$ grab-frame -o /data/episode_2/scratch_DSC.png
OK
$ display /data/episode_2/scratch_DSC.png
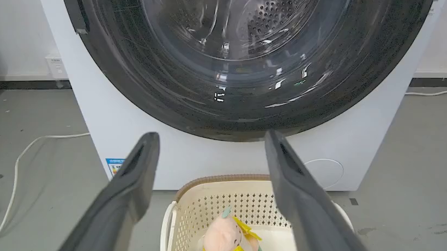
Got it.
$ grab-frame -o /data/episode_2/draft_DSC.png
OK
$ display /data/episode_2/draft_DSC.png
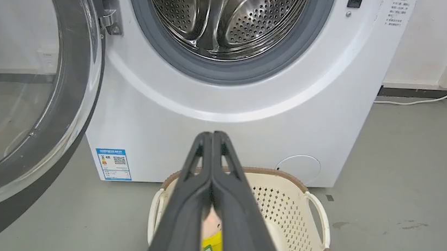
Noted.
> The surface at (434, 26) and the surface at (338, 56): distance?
About 79.4 centimeters.
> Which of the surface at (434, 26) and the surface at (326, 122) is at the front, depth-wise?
The surface at (326, 122).
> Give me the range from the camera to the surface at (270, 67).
About 51.3 centimeters.
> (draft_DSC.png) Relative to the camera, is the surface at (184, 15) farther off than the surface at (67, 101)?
Yes.
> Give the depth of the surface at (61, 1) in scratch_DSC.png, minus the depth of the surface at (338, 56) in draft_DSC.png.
-11.8 centimeters.
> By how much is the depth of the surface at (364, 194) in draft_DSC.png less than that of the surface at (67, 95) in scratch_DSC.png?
37.1 centimeters.
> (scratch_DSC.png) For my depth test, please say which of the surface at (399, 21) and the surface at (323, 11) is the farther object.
The surface at (323, 11).
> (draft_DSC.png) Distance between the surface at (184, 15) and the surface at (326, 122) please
About 51.8 centimeters.
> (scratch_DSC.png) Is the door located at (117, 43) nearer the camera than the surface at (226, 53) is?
Yes.
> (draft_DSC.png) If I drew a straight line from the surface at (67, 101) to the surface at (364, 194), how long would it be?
About 74.3 centimeters.
